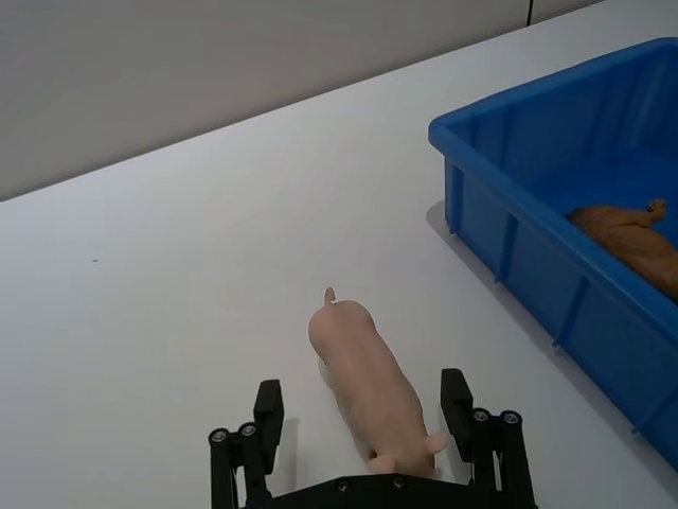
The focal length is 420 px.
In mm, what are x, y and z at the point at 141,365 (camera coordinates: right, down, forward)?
(-108, 64, 226)

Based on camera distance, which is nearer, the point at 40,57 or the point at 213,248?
the point at 213,248

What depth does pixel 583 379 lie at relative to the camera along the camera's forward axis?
7.49 inches

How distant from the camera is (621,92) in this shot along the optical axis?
25.7 centimetres

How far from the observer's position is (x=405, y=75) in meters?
0.42

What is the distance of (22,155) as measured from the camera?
1.202ft

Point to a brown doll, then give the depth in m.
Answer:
(630, 234), 0.194 m

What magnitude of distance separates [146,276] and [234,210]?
0.08 m

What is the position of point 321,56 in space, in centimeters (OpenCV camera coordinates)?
(-1.9, -19.3, 41.9)

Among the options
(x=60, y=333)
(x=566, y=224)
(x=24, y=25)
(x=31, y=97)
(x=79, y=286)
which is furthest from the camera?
(x=31, y=97)

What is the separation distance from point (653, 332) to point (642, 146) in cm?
21.4

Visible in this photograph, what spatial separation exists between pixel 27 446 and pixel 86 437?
29 mm

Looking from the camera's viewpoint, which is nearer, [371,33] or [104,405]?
[104,405]

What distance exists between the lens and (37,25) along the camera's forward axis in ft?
1.05

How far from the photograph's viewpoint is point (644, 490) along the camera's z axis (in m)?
0.16

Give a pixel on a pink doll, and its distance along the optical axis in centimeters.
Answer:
(366, 383), 15.2 centimeters

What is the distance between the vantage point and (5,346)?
0.805ft

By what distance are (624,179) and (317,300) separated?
8.36 inches

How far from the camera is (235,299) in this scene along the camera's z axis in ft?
0.82

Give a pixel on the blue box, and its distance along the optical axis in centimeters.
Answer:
(551, 84), 23.3 centimeters
